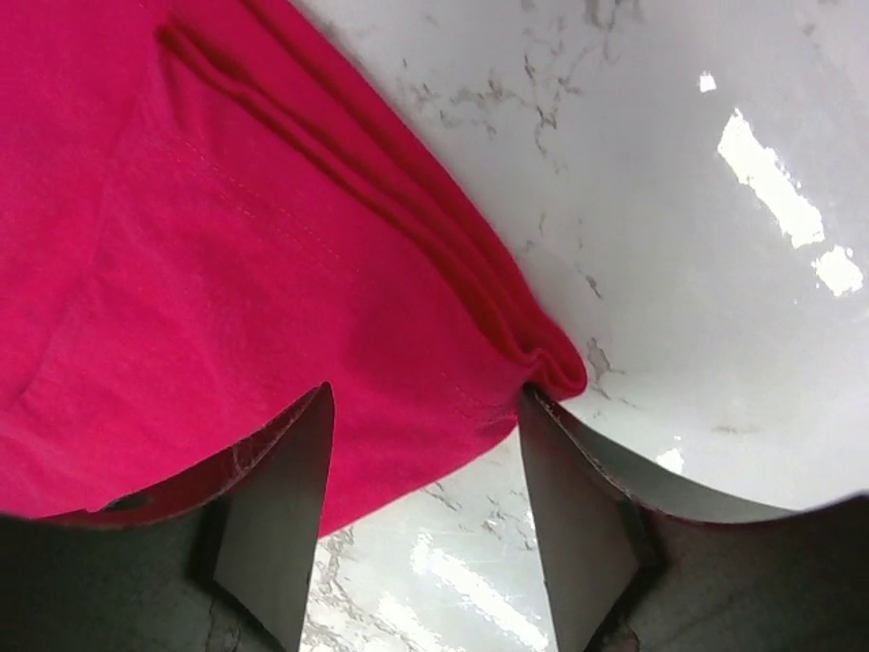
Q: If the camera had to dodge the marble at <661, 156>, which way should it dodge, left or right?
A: left
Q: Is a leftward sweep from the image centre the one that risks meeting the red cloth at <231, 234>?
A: yes
